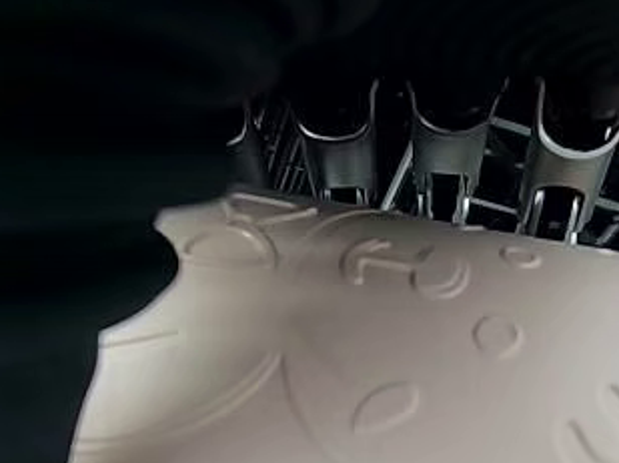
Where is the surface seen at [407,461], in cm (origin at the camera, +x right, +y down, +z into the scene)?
(1.3, 3.1, 8.1)

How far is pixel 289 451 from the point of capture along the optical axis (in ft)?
0.278

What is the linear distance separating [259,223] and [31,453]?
5.5 centimetres

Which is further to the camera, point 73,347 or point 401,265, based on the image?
point 401,265

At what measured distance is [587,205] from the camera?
0.436 ft

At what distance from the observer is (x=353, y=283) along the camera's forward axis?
100mm

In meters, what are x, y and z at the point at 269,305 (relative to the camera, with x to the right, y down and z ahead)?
(-0.006, 0.012, 0.100)

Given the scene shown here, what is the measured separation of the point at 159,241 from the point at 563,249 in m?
0.068

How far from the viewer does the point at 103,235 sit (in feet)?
0.201

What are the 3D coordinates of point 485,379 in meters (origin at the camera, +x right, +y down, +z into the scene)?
(0.026, 0.021, 0.087)

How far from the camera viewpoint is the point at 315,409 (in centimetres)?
8.8

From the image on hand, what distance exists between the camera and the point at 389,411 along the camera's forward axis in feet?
0.282

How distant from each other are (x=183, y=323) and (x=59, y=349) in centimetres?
3.9

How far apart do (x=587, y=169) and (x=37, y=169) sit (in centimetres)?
9.9

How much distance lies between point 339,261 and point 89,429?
4.5 cm

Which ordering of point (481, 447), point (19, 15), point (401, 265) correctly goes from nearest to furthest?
point (19, 15)
point (481, 447)
point (401, 265)

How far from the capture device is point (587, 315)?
9.2 cm

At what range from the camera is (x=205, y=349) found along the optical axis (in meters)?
0.097

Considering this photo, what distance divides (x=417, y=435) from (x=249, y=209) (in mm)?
49

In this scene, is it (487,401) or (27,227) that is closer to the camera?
(27,227)

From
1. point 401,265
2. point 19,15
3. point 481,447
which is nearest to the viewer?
point 19,15

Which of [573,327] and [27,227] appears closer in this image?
[27,227]

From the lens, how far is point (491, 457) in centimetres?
8.1
